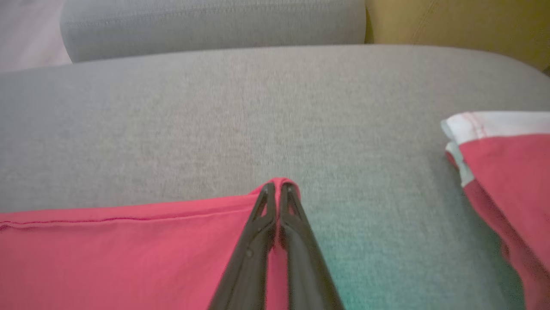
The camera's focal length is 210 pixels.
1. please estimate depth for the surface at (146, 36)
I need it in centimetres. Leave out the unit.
33.2
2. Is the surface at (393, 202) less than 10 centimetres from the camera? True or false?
false
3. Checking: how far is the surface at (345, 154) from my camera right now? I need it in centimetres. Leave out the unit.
14.9
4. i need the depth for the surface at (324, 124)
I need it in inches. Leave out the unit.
6.4
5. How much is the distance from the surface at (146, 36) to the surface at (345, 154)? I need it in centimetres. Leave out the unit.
37.7
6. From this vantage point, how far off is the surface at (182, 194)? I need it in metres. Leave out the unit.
0.136
